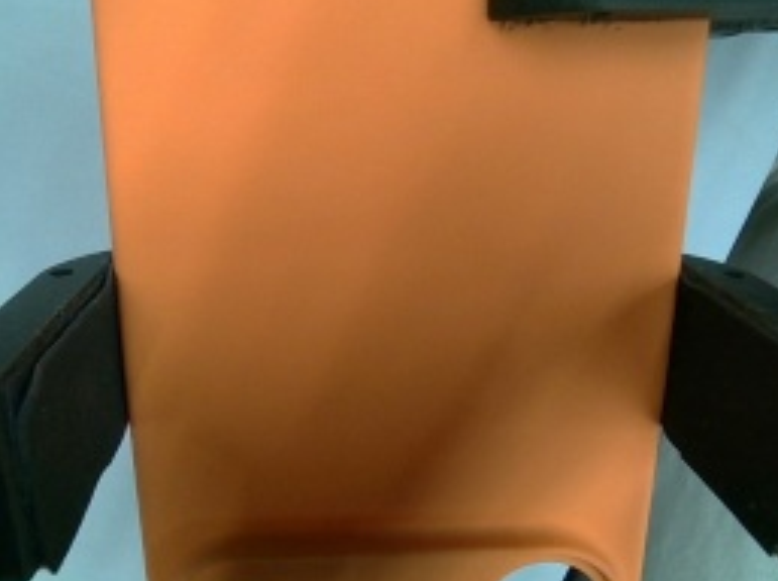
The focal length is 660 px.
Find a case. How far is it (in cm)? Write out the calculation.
Location: (389, 231)
Edge pixels: (119, 290), (673, 290)
Size in the image = 673 - 119 = 554 px
Physical size ~ 7.1 cm
Depth = focal length * physical size / size in the image = 660 * 7.1 / 554 = 8.5 cm
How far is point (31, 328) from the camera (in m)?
0.07
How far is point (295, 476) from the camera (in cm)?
8.8
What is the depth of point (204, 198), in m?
0.08
